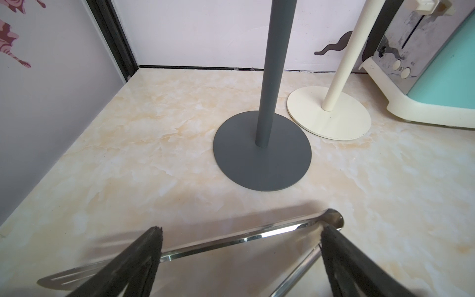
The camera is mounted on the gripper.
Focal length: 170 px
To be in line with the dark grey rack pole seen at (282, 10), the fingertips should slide 3.4 cm to the right.
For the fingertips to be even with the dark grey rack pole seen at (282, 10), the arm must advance 9.6 cm.
